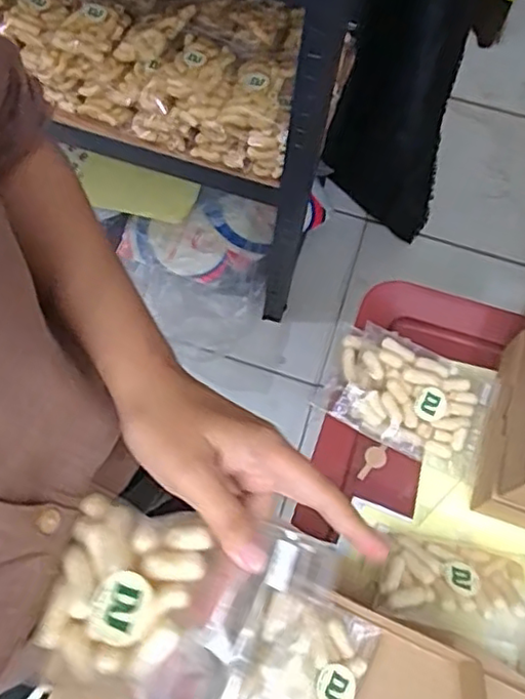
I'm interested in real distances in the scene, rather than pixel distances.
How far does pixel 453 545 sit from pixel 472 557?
1.6 centimetres

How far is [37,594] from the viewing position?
12.31 inches

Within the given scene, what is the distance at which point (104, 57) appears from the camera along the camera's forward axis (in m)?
0.84

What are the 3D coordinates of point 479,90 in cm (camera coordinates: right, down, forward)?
(60.7, -72.8, 178.0)

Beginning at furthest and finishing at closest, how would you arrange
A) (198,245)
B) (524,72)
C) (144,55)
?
(524,72), (198,245), (144,55)

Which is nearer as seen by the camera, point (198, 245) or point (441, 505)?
point (441, 505)

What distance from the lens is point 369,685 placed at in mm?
503

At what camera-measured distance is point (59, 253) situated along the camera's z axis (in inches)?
12.79

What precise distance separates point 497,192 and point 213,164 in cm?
92.6

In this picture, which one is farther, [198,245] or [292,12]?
[198,245]

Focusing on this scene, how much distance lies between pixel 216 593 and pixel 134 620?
0.04 metres

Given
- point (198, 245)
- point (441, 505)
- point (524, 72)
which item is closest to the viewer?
point (441, 505)

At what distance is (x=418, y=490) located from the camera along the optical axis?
1.910 feet

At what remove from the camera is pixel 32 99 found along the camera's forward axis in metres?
0.35

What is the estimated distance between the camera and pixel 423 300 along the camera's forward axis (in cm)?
64.2

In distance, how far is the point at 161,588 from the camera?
0.960 ft

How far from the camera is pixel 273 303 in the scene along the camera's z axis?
136.5 cm

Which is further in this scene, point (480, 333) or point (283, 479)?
point (480, 333)

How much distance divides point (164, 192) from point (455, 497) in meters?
0.94

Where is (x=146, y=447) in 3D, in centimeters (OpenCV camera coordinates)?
(-5.3, 4.4, 29.3)

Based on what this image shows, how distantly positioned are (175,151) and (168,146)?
13 millimetres

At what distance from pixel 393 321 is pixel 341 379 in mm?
106

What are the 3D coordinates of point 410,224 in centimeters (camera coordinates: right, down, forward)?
(32.1, -27.3, 139.7)
